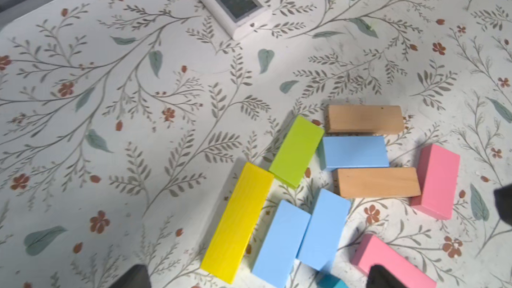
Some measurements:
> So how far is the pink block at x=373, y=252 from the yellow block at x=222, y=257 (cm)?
12.6
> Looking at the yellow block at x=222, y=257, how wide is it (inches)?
1.1
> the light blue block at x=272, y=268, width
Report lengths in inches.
1.1
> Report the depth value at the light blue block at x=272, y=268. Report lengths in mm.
194
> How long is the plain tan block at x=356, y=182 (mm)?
80
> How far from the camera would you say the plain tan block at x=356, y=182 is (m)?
0.222
